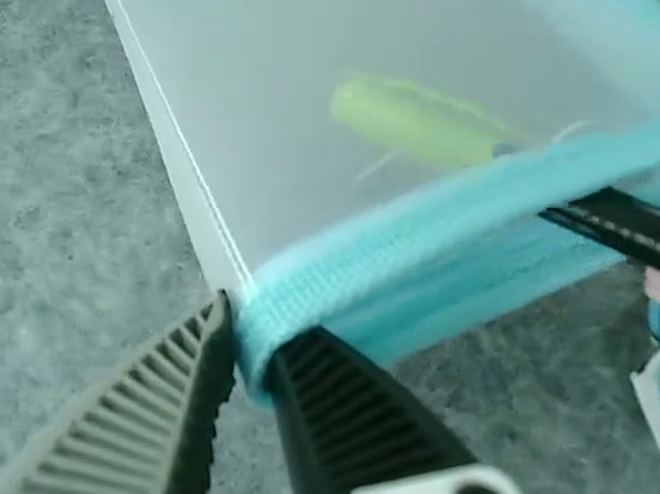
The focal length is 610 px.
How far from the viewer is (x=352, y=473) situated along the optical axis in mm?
81

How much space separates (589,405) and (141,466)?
148 millimetres

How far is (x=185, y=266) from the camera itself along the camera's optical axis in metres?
0.197

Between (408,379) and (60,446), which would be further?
(408,379)

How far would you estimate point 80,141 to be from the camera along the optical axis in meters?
0.207

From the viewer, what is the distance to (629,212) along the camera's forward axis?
0.414ft

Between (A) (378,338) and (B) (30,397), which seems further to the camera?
(B) (30,397)

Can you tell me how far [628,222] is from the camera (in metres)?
0.125

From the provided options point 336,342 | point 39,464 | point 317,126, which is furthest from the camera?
point 317,126

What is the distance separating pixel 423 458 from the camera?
8.3 cm

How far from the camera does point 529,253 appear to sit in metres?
0.140

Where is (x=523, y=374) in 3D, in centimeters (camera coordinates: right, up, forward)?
(5.9, -3.9, 18.9)

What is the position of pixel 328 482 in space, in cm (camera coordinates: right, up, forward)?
(0.0, -3.1, 8.0)

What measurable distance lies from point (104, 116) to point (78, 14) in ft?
0.142

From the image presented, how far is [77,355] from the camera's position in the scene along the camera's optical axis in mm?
192

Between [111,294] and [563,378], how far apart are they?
0.143 metres

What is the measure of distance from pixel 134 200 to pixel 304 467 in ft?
0.459

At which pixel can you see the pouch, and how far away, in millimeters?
(417,15), 182 millimeters
